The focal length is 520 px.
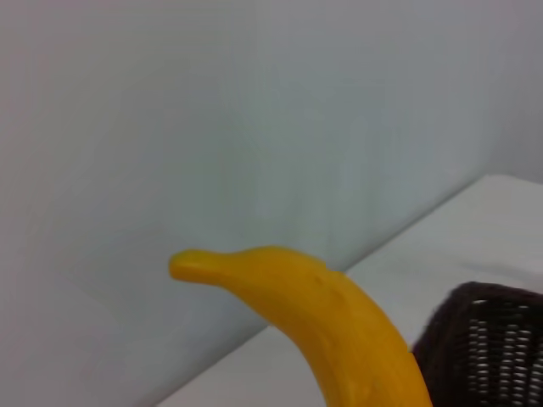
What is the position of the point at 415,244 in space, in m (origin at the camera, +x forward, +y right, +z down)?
(0.619, 0.178, 0.046)

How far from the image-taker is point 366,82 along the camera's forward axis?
498 mm

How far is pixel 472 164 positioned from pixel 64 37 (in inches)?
23.08

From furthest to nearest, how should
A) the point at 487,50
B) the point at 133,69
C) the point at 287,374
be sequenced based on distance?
the point at 487,50, the point at 287,374, the point at 133,69

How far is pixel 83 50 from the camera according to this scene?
299 millimetres

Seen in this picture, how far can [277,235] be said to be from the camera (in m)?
0.484

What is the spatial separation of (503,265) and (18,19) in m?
0.520

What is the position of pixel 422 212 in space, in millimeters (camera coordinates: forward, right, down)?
(667, 202, 9)

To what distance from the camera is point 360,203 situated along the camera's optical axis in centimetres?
56.1

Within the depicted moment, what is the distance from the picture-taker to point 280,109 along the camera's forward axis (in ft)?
1.402

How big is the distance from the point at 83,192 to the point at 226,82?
0.129 meters

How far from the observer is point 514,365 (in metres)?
0.380

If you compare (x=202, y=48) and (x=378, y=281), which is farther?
(x=378, y=281)

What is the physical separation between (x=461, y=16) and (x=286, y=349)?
1.331ft

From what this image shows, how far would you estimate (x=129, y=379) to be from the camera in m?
0.414

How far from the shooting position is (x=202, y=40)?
0.352 meters

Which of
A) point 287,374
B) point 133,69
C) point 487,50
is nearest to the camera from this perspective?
point 133,69

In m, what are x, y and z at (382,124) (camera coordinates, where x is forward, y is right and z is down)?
(0.540, 0.121, -0.085)

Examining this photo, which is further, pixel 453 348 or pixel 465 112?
pixel 465 112

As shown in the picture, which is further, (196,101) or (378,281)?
(378,281)

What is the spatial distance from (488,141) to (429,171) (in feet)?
0.477

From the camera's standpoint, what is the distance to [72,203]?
1.062 ft

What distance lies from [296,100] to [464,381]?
0.260m
